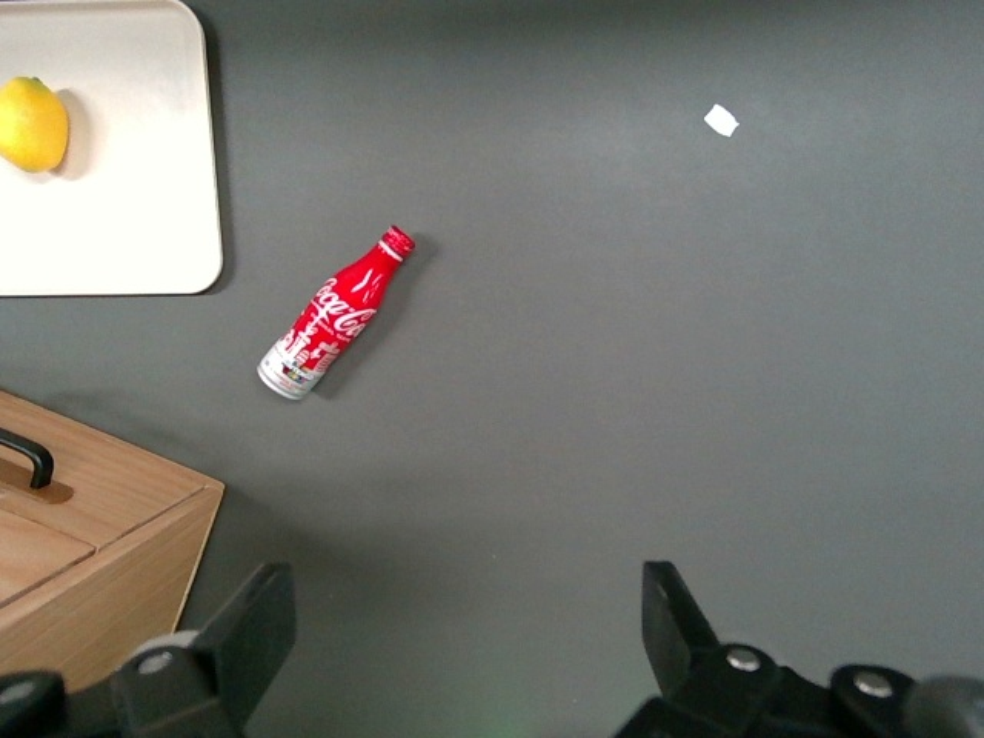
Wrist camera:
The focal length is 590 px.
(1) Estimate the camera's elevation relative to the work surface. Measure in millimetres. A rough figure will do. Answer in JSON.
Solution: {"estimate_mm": 569}
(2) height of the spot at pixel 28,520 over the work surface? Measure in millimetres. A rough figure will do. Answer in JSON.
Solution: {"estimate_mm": 171}
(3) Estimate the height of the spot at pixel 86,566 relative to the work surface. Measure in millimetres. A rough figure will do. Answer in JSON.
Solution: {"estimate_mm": 194}
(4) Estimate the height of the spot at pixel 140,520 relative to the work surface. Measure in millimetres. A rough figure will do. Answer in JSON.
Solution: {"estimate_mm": 120}
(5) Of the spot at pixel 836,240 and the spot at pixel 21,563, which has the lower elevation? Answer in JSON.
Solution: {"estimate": "spot at pixel 836,240"}
